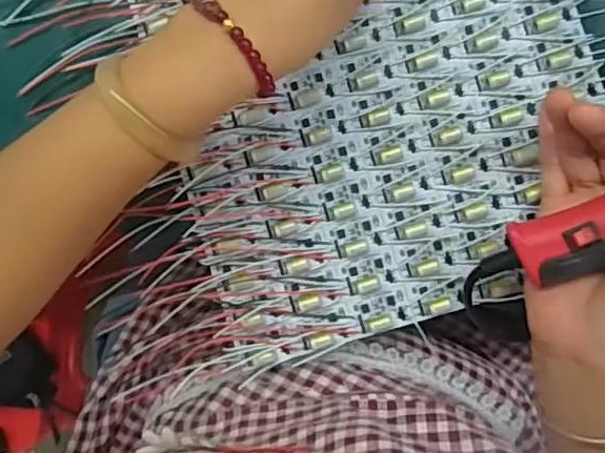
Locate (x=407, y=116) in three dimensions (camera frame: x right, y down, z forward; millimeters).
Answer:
(61, -66, 345)

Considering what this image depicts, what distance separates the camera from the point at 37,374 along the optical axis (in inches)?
28.43

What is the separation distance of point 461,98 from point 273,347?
17.9 cm

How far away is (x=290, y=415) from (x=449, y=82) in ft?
0.666

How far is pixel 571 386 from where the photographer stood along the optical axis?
309mm

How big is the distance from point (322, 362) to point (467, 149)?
0.155m

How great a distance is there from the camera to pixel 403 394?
373mm

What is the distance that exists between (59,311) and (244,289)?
0.439 metres

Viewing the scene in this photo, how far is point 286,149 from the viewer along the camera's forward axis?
35.0 cm

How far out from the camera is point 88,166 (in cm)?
27.7

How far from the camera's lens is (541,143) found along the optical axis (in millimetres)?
336

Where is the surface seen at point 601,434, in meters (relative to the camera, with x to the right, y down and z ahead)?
(0.142, 0.096, 0.312)

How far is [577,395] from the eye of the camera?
0.308m

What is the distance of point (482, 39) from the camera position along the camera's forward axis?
33.1 centimetres

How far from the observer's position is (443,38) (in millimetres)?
337

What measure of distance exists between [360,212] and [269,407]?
0.393 feet

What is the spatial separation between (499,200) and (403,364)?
0.407 feet

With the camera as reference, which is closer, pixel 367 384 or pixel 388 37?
pixel 388 37

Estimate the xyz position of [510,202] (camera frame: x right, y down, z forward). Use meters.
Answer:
(0.118, -0.016, 0.348)
